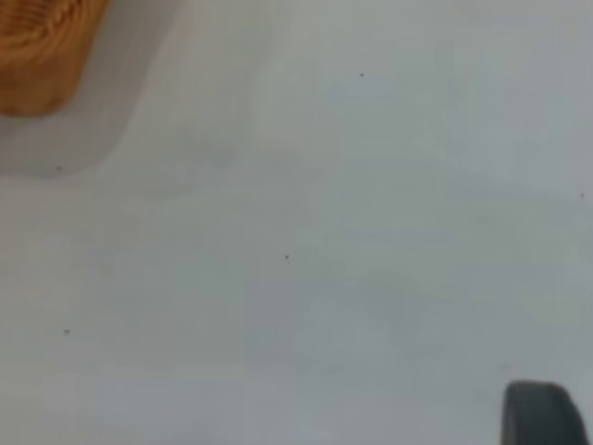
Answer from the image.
How far is the spot at (519, 251) from where the picture was taken?
A) 37 inches
B) 10 inches
C) 70 inches
D) 19 inches

D

If I'm looking through this camera, how far away is the spot at (478, 220)?
A) 11 inches
B) 35 inches
C) 6 inches
D) 20 inches

D

Estimate the distance that separates the spot at (470, 333) and the spot at (407, 51).
A) 12 inches
B) 4 inches
C) 7 inches

C

Give me the range from the camera to the spot at (503, 360).
A) 18 inches
B) 33 inches

A

Quick one: the spot at (428, 295) or the spot at (407, 51), which is farther out from the camera?
A) the spot at (428, 295)
B) the spot at (407, 51)

B

Length of the straight line joining the spot at (503, 360) and the spot at (478, 220)? I need it in inches. A rough figure will do.

3 inches

How far back from the lens is the spot at (470, 333)?
A) 4 inches
B) 11 inches
C) 6 inches
D) 18 inches

D

How distant is the spot at (428, 295) from the spot at (519, 251)? I need it in inches. A rough figure will do.

2 inches

